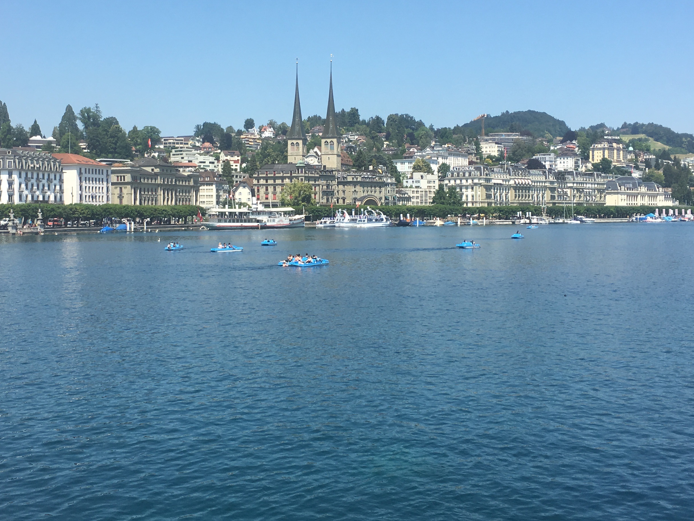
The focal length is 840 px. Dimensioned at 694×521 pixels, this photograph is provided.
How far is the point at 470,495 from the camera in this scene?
16.6 meters

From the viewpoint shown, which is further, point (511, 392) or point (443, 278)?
point (443, 278)

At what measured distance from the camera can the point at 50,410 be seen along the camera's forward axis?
21.9 m

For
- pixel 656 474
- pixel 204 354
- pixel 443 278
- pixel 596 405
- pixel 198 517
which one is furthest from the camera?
pixel 443 278

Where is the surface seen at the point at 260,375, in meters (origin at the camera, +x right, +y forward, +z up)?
(-2.77, 26.82, -3.68)

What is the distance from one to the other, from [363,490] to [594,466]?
517cm

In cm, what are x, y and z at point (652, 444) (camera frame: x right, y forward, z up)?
(697, 2001, -419)

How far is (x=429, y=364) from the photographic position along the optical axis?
28.8 meters

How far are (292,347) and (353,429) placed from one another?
11.6 meters

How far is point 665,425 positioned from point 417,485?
7.92 meters

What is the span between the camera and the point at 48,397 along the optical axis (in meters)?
23.2

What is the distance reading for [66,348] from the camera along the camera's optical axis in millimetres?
30949

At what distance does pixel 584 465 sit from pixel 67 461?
36.1 ft

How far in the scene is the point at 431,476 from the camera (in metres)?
17.5

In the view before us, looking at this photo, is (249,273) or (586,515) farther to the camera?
(249,273)

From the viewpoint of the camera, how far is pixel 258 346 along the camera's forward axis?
32278 mm

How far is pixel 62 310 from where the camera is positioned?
41.5 m

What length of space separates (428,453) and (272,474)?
3.65 metres

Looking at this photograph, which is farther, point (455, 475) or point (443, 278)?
point (443, 278)

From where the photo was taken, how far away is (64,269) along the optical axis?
2530 inches

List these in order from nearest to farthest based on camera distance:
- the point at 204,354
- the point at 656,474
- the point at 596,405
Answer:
the point at 656,474
the point at 596,405
the point at 204,354

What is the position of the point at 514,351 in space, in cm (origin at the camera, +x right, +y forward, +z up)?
(608, 3137, -332)

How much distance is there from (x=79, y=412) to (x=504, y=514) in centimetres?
1153
